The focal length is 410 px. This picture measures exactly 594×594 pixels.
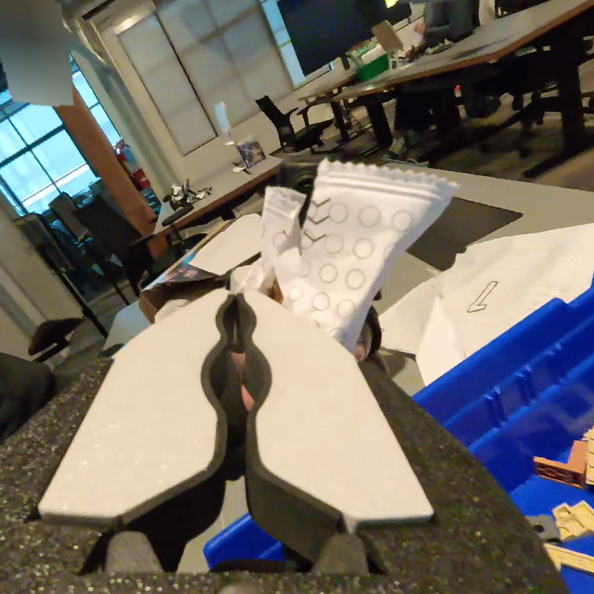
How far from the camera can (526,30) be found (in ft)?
7.464

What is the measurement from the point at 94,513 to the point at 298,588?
1.27 inches

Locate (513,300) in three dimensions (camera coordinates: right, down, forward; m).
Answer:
(0.173, 0.006, 0.377)

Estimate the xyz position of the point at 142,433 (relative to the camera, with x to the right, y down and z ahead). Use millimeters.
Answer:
(-29, 26, 72)

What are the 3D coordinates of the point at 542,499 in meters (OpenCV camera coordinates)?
(0.144, 0.125, 0.268)

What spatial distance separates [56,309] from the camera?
3.781m

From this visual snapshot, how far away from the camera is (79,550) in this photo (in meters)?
0.052

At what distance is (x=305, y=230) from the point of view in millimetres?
132

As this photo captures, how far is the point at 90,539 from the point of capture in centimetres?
5.4

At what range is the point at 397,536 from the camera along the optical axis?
0.063m

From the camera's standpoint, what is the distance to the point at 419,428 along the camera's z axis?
8.2cm

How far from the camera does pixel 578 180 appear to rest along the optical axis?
89.64 inches

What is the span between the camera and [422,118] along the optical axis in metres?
3.601
